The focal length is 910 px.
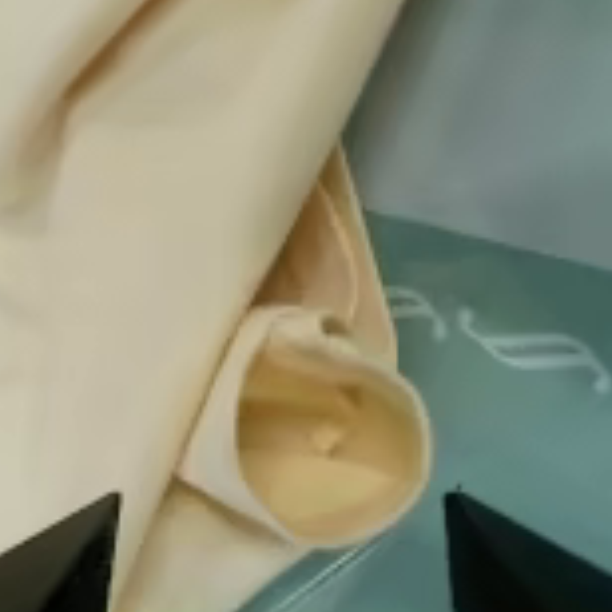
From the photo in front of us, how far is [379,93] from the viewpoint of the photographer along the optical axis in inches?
7.72

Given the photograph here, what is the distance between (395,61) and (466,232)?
3.9 centimetres

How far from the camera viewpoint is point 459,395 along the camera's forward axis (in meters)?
0.20

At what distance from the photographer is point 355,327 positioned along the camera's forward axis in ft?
0.69

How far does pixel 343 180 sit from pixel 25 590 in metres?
0.11

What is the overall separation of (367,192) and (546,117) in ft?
0.14

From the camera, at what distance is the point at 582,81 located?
0.560 feet

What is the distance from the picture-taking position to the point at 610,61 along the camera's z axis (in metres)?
0.17

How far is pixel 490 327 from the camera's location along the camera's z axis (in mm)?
192

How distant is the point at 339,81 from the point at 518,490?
9.6cm

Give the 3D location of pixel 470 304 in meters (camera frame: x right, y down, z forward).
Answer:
(0.035, 0.000, 0.194)

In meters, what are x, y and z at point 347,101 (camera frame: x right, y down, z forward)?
(0.009, -0.045, 0.202)

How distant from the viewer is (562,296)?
0.18 metres

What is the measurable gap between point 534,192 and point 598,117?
1.8 cm

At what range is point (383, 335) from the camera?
20.7 cm

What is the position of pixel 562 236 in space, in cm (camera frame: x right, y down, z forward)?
(5.0, -1.3, 18.0)

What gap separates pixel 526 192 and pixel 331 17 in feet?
0.18

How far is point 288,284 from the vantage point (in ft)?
0.72
